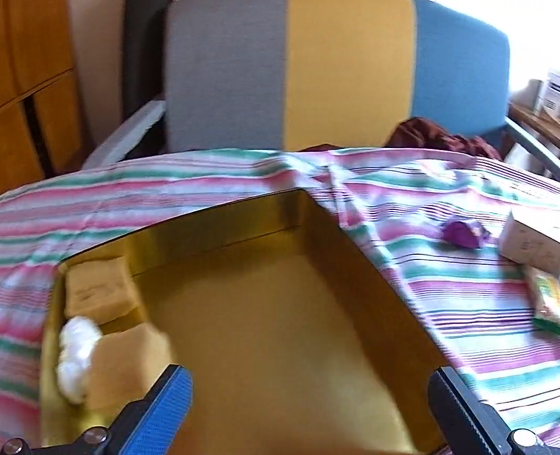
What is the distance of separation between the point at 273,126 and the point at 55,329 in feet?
2.785

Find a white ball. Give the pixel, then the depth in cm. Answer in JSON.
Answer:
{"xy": [76, 370], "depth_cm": 19.9}

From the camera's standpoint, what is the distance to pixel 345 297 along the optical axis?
290 millimetres

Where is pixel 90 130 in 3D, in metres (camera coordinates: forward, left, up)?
(1.230, 0.846, 0.459)

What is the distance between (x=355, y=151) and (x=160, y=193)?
14.11 inches

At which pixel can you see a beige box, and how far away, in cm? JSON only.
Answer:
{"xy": [536, 243], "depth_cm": 30.2}

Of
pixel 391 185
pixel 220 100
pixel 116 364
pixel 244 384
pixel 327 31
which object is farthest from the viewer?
pixel 220 100

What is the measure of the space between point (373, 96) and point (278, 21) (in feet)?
1.199

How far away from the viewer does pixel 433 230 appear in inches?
14.67

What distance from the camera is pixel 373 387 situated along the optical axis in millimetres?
218

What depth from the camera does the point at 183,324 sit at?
272mm

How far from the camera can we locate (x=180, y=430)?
19.5 cm

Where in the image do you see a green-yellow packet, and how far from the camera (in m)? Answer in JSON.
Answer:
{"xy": [549, 301], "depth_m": 0.246}

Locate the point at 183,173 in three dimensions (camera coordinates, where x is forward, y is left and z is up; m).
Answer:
(0.483, 0.149, 0.086)

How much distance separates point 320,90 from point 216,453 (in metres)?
0.926

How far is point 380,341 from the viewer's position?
250 mm

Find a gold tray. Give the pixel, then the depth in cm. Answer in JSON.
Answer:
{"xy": [354, 277], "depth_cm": 28.0}

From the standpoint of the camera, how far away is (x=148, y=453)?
2.75 inches

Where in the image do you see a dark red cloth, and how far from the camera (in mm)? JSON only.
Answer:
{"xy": [438, 137], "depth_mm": 674}

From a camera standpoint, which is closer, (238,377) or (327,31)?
(238,377)

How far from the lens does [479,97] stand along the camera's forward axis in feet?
2.829

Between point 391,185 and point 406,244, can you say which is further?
point 391,185

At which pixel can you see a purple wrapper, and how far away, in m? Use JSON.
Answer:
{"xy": [462, 232], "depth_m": 0.339}
